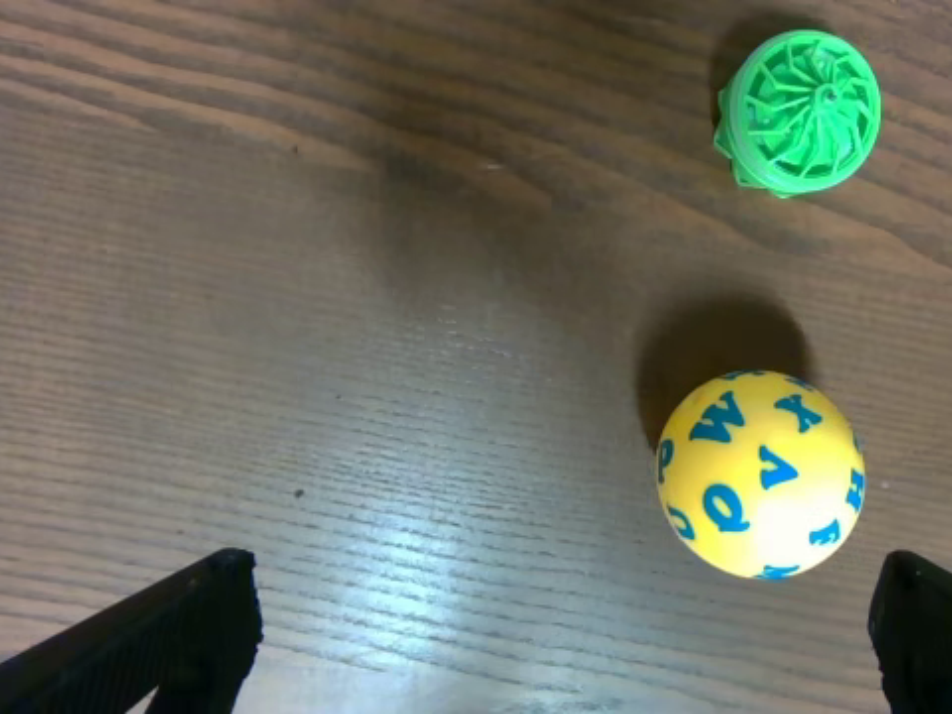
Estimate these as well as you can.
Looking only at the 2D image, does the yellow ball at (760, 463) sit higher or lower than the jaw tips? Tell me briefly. The yellow ball at (760, 463) is higher in the 2D image.
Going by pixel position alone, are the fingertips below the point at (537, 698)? No.
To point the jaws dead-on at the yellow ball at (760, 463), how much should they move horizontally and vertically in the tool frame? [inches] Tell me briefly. The gripper should go 2.3 inches right and 1.4 inches down.
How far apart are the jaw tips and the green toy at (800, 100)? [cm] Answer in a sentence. The green toy at (800, 100) lies roughly 17.9 centimetres from the fingertips.
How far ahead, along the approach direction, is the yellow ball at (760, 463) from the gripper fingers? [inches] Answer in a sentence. The forward distance from the fingertips along the gripper's axis to the yellow ball at (760, 463) is 3.1 inches.
